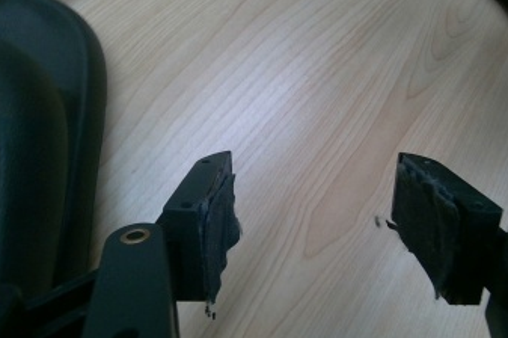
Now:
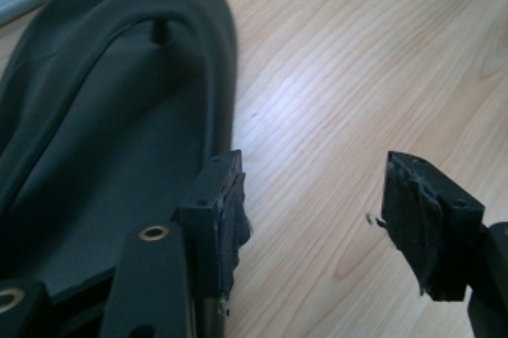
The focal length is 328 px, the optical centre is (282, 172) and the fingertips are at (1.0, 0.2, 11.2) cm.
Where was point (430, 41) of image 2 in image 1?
[350, 59]
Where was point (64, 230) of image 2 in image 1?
out of view
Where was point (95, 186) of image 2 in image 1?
out of view
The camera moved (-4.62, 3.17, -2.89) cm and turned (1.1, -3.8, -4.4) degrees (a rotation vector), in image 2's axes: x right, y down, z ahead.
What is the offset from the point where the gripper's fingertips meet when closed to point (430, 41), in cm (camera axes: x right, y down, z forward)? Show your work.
Match in image 1: (350, 59)
Lens distortion: small
Without the rotation = (350, 59) rotated by (-1.1, 3.8, 4.4) degrees = (381, 71)
Disparity in x = 381 - 430 = -49 px
Pixels from centre = 381 - 282 = 99 px
Depth = (focal length × move right - pixels from centre × move ahead) / disparity = (328 × (-4.62) - 99 × (-2.89)) / (-49) = (-1515.36 - (-286.11)) / (-49) = -1229.25 / (-49) = 25.1 cm
Right of the camera = (x - centre x) × depth / focal length = (430 - 282) × 25.1 / 328 = 11.3 cm
Down from the camera = (y - centre y) × depth / focal length = (41 - 172) × 25.1 / 328 = -10.0 cm
From the fingertips = (right, down, depth) - fingertips = (11.3, -10.0, 25.1) - (1.0, 0.2, 11.2) = (10.3, -10.2, 13.9) cm
If I closed now, would that point be between the fingertips? no
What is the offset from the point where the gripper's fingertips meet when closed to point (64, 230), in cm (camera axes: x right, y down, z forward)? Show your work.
Match in image 1: out of view, so can't triangulate
Estimated depth ≈ 14.8 cm
Right of the camera = (x - centre x) × depth / focal length = (64 - 282) × 14.8 / 328 = -9.8 cm
Down from the camera = (y - centre y) × depth / focal length = (230 - 172) × 14.8 / 328 = 2.6 cm
From the fingertips = (right, down, depth) - fingertips = (-9.8, 2.6, 14.8) - (1.0, 0.2, 11.2) = (-10.8, 2.4, 3.6) cm
If I closed now, would that point be between the fingertips? no
